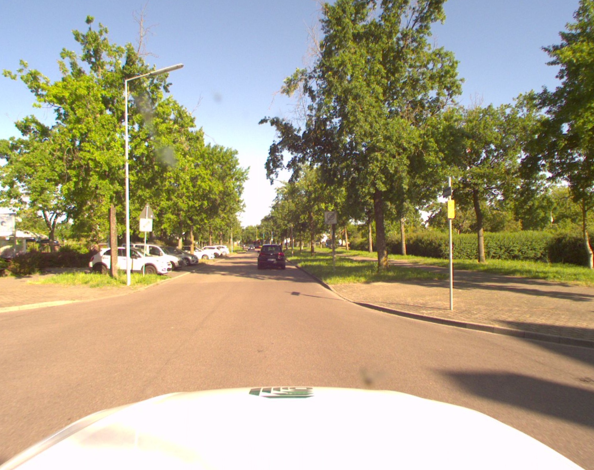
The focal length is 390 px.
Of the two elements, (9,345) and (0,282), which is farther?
(0,282)

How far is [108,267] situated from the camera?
64.2 ft

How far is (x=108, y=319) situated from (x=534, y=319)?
8.89 m

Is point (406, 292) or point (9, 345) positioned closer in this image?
point (9, 345)

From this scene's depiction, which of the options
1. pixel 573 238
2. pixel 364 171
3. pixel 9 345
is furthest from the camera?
pixel 573 238

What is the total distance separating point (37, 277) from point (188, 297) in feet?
38.1

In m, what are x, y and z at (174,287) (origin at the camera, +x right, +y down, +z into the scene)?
(-4.98, 2.08, 15.42)

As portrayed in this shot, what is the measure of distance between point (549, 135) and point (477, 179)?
912 centimetres

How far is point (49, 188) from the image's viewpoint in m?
13.7

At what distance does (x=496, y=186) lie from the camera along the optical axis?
862 inches

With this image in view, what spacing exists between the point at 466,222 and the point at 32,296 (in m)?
53.8

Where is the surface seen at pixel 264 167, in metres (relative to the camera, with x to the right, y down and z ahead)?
(-1.65, -3.24, 18.89)

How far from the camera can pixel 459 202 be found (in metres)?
25.8

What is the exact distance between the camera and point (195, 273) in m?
23.2

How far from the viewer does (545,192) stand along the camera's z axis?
17.8 metres

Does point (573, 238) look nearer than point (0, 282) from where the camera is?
No

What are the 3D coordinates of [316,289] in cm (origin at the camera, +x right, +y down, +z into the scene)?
(63, 195, 1402)

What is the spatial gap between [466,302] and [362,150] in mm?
7700

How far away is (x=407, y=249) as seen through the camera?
42.1 metres

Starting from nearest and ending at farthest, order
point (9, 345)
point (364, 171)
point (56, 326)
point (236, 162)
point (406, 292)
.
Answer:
1. point (9, 345)
2. point (56, 326)
3. point (406, 292)
4. point (364, 171)
5. point (236, 162)

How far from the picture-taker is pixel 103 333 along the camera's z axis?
22.6 ft

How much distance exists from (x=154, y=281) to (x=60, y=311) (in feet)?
23.6

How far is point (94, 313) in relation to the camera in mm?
9335
